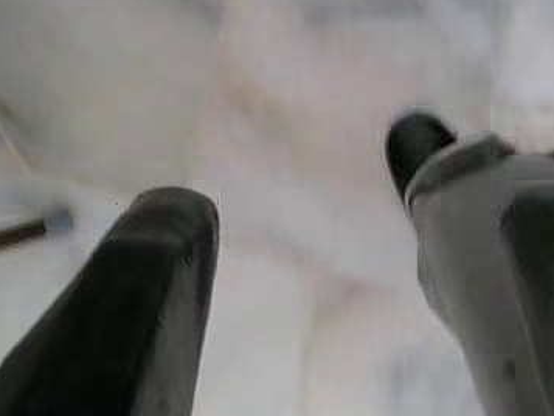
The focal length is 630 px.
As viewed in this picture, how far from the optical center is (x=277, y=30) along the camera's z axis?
0.614 meters

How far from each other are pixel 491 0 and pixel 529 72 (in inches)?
3.01

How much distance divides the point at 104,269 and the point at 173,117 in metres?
0.588

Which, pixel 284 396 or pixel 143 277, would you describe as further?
pixel 284 396

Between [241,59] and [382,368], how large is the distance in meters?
0.341

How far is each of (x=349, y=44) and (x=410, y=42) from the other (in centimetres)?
5.8

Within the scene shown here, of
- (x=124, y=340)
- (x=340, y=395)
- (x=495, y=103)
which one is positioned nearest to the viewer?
(x=124, y=340)

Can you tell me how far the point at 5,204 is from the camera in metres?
0.692

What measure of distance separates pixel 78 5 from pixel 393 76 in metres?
0.324

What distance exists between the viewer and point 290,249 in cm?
64.4

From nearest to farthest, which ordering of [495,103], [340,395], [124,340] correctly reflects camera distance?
[124,340] < [495,103] < [340,395]

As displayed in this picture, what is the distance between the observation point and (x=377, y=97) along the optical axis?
60.6 centimetres

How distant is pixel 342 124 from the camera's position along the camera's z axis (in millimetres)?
617

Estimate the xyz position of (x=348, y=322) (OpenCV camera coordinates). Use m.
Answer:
(0.073, 0.116, 0.644)

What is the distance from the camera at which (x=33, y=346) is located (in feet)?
0.209

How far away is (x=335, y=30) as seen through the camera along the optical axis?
0.604 m

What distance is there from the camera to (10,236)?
24.86 inches

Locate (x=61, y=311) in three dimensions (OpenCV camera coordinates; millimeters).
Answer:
(-22, 11, 67)

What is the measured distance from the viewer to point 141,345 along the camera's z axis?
0.206 feet

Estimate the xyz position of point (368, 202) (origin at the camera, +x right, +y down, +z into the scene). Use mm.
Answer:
(91, -5, 623)

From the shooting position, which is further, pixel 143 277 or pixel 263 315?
pixel 263 315

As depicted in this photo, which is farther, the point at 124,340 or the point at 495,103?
the point at 495,103

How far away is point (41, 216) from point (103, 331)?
664 millimetres
